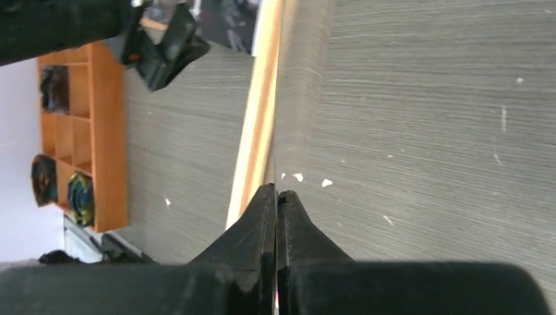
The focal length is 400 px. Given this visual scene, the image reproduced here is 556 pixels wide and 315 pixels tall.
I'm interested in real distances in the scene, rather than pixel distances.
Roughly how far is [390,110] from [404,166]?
0.145 feet

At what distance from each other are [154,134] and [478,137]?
426mm

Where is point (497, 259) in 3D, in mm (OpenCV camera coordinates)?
(144, 67, 260)

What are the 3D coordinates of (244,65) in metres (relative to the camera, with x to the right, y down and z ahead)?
(-0.035, -0.096, 0.412)

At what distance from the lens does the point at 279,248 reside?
8.8 cm

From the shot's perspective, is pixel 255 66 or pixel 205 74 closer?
pixel 255 66

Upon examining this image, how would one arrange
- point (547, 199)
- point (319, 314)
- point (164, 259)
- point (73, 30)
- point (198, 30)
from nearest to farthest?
point (319, 314) → point (547, 199) → point (73, 30) → point (198, 30) → point (164, 259)

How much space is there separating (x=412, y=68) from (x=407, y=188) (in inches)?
3.51

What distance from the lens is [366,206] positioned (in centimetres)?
32.7

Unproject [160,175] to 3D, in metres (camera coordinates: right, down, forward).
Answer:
(-0.163, 0.025, 0.558)

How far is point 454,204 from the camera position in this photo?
0.906 feet

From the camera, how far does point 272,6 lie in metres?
0.372

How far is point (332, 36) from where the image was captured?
13.11 inches

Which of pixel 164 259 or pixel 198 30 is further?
pixel 164 259

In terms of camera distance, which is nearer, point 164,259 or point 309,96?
point 309,96

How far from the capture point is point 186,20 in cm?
30.8

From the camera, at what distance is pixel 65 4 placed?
0.290m

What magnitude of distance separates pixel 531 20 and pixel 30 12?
1.078 ft

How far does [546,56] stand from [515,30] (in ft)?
0.078

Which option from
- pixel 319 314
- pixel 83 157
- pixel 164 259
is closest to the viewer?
pixel 319 314

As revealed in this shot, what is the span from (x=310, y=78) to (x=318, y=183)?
9.4 cm

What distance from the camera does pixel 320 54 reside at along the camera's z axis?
343 mm

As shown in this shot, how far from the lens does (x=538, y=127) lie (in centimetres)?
23.5
